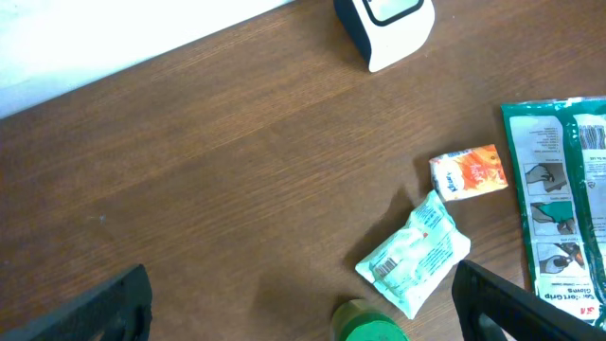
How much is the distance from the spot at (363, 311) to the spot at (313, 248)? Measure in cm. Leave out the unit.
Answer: 9.3
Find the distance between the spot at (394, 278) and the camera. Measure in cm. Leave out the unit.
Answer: 34.1
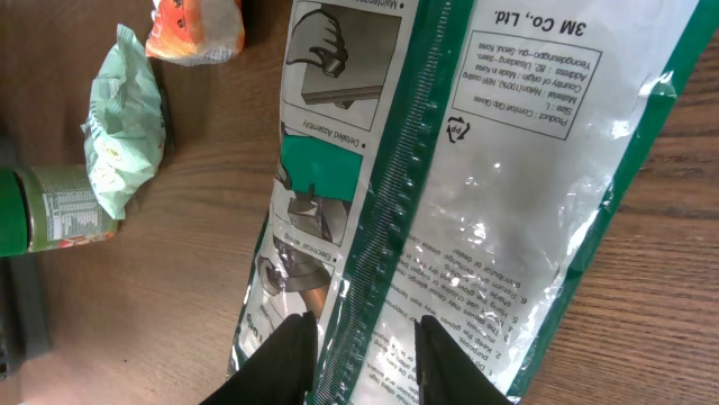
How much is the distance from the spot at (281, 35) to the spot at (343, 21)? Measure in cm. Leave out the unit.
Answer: 5.4
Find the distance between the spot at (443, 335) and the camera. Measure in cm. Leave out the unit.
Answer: 7.9
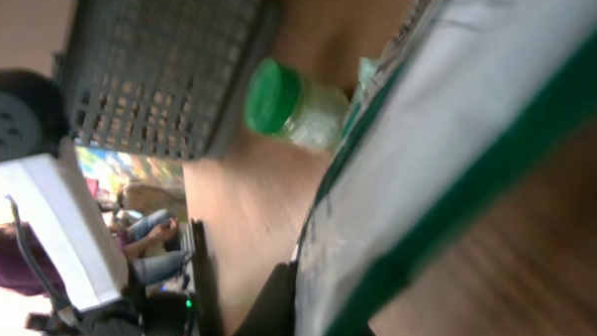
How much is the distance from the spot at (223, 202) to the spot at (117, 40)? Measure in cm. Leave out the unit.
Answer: 29.4
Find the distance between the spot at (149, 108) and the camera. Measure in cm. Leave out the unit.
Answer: 53.7
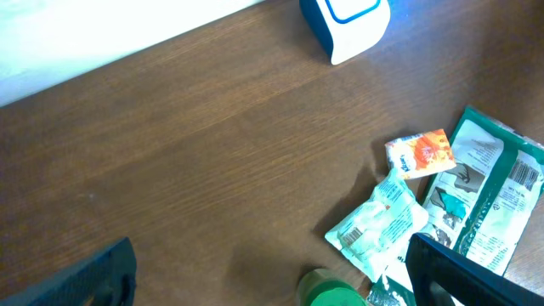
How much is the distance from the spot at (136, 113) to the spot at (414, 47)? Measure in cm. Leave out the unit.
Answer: 42.5
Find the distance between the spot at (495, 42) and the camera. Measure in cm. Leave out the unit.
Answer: 42.5
